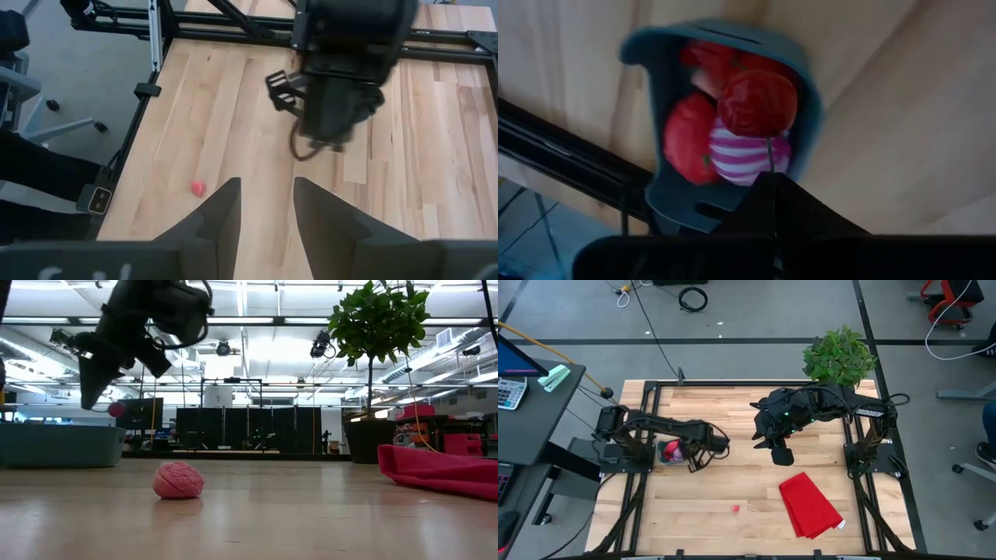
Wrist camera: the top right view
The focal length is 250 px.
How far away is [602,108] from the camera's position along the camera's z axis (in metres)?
0.236

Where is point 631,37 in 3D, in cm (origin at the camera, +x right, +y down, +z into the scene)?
(-5.5, -5.0, 11.8)

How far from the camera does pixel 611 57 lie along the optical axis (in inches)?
7.81

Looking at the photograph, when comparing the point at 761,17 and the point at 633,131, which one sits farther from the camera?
the point at 633,131

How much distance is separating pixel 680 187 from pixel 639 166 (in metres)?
0.088

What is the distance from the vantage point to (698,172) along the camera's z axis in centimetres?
18.6

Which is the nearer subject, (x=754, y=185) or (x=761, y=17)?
(x=754, y=185)

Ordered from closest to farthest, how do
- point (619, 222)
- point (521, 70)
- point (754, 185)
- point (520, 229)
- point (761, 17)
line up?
point (754, 185) → point (761, 17) → point (521, 70) → point (619, 222) → point (520, 229)

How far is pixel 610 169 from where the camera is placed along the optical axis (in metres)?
0.268

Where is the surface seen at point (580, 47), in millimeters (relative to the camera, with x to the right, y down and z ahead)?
(-135, -76, 200)

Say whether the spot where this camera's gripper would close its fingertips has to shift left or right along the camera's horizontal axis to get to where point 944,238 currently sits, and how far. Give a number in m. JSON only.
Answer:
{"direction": "right", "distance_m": 0.017}

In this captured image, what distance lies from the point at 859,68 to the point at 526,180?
460mm

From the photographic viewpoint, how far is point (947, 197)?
0.657 ft

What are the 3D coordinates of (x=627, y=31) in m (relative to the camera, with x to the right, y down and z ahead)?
(-0.088, -0.080, 0.181)

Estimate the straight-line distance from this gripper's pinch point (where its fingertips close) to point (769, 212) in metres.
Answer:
0.040

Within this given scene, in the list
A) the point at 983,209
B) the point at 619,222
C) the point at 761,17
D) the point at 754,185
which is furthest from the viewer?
the point at 619,222

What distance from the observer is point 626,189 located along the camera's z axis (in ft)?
0.921

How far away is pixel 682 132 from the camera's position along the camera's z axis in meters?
0.169

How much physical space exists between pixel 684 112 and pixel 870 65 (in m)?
0.120

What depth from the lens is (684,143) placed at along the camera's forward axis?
6.78 inches

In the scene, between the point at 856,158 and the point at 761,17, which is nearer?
the point at 761,17

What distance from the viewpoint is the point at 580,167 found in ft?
0.915

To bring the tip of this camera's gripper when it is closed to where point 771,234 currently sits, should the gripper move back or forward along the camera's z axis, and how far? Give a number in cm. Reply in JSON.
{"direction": "back", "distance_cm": 4.9}

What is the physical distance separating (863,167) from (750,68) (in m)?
0.126

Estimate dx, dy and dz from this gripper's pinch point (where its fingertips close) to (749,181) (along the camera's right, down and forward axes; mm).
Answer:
(-10, 6, 54)

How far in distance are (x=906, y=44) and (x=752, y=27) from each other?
3.55 inches

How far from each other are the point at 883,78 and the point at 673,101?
0.141m
